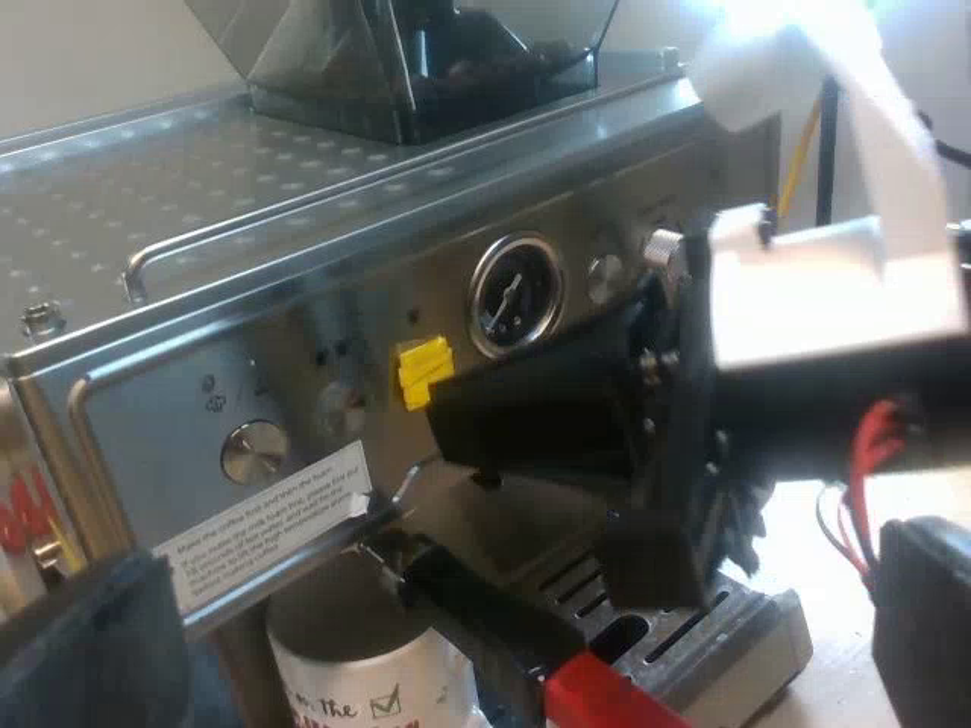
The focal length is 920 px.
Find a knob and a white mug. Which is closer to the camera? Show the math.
Knob: at (258, 446), depth ≈ 25.9 cm
White mug: at (361, 663), depth ≈ 35.3 cm
Comparison: 25.9 < 35.3
Answer: knob
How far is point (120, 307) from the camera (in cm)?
23.3
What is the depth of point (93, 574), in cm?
10.8
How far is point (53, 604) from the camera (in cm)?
10.0
